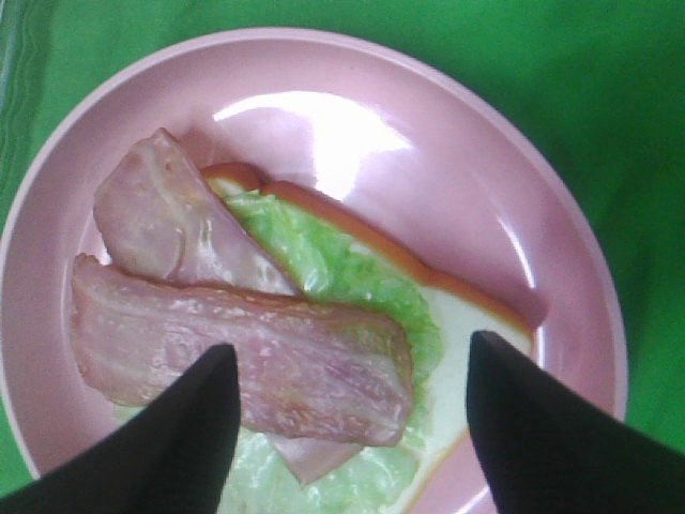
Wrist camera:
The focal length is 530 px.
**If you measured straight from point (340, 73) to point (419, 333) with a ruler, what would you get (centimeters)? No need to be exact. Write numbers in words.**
nine centimetres

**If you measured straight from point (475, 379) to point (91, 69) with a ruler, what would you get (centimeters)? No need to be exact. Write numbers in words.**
eighteen centimetres

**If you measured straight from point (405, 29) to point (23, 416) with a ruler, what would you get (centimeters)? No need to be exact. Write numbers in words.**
nineteen centimetres

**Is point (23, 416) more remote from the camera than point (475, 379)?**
yes

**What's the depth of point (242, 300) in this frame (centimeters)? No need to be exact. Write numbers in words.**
eighteen centimetres

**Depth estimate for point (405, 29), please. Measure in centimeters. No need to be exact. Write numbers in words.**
eighteen centimetres

